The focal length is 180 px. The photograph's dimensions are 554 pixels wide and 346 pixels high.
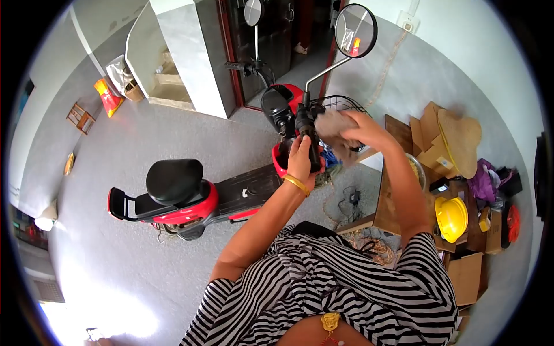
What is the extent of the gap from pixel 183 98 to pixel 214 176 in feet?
2.853

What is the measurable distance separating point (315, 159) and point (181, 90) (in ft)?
5.214

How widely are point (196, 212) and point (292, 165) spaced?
744 mm

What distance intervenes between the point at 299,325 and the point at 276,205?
0.680 feet

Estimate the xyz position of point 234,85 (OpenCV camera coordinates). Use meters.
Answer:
(-0.390, -0.793, 1.375)

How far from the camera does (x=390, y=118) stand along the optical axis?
0.875 metres

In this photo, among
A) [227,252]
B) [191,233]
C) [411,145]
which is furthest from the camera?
[191,233]

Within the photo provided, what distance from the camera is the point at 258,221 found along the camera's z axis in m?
0.315

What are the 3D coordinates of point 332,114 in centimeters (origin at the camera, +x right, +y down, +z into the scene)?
(10.8, -12.4, 33.1)

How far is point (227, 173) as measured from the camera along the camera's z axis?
1.378 metres

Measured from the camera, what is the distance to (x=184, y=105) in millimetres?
1501

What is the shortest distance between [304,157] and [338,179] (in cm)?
114.1

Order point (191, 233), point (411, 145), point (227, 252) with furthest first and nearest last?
1. point (191, 233)
2. point (411, 145)
3. point (227, 252)

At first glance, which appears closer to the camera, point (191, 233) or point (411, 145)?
point (411, 145)

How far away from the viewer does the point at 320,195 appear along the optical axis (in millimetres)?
1326

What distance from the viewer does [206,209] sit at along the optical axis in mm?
936

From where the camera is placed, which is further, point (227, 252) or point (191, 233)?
point (191, 233)

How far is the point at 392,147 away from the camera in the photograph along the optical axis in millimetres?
279

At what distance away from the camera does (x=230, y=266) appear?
0.288 m

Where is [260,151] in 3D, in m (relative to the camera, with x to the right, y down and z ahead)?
(-0.152, -0.205, 1.437)

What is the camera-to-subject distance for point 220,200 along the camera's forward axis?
996 mm

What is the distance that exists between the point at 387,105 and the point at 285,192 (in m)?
0.923
